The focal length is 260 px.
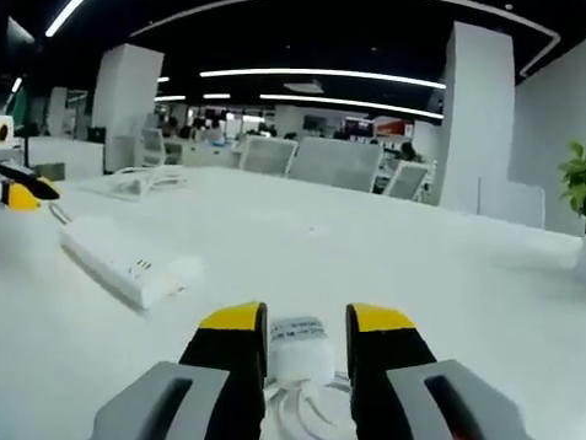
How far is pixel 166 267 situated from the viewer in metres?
0.228

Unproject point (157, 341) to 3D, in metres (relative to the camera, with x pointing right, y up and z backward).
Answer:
(-0.103, -0.095, -0.164)

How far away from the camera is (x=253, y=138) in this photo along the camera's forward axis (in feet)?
6.109

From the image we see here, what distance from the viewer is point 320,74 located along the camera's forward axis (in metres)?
3.946

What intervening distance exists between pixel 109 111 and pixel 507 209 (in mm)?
4943

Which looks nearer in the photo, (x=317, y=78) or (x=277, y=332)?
(x=277, y=332)

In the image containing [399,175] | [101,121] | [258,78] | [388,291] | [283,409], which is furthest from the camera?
[258,78]

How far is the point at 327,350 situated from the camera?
0.137 meters

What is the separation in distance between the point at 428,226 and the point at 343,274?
0.402 meters

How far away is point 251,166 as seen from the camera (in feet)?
6.337

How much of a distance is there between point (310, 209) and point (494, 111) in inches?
96.95

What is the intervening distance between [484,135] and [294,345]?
2.710 m

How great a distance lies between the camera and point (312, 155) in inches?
48.83

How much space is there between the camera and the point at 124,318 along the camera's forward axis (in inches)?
6.89

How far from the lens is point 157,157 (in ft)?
9.585

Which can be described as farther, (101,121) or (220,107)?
(220,107)

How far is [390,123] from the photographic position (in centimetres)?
393.2

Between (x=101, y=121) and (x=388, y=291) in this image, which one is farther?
(x=101, y=121)

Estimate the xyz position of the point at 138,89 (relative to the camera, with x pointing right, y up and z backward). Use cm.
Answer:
(-268.7, 212.8, -343.7)

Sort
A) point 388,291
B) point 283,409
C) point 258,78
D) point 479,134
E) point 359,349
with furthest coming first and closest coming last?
point 258,78
point 479,134
point 388,291
point 283,409
point 359,349

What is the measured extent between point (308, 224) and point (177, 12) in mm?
3869

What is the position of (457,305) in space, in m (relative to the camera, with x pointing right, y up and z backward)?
(0.192, -0.107, -0.252)

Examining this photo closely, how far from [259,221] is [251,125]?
445.3 cm
